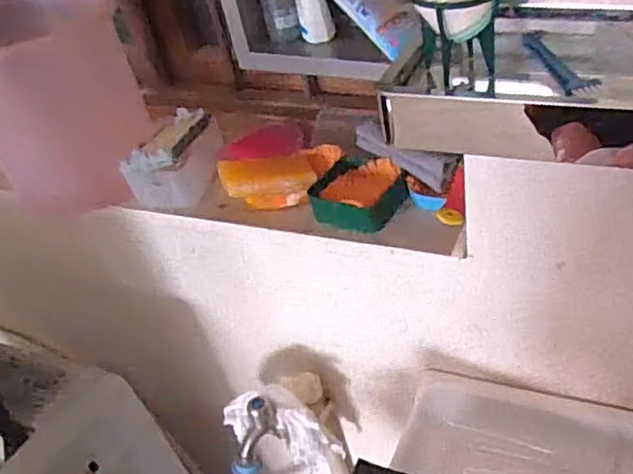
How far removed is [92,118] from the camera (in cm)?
67.4

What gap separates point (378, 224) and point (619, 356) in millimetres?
281

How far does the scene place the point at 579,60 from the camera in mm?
396

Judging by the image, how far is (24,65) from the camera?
0.612 metres

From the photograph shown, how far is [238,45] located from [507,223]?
298 mm

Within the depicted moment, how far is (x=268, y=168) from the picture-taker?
64.1 cm

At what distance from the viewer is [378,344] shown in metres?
0.694

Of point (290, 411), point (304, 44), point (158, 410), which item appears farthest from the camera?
point (158, 410)

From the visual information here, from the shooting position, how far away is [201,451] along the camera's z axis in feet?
2.982

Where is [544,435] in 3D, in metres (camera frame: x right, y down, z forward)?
(0.252, 0.221, 0.620)

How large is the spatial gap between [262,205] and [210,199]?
59 millimetres

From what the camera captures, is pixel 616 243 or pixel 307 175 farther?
pixel 307 175

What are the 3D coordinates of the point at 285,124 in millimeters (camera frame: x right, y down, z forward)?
(-29, -121, 711)

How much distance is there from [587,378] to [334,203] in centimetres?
32.4

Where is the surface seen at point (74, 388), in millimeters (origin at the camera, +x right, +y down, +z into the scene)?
(-238, 157, 651)

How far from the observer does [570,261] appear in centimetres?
51.1

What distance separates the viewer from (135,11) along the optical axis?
72.5 centimetres

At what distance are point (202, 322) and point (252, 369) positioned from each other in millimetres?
88

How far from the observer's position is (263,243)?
0.642 m

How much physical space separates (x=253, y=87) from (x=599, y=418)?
0.537m

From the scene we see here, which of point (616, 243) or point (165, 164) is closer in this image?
point (616, 243)

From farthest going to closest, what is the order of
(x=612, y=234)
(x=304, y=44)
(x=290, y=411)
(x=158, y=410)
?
(x=158, y=410) > (x=290, y=411) > (x=304, y=44) > (x=612, y=234)

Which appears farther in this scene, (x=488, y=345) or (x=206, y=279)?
(x=206, y=279)
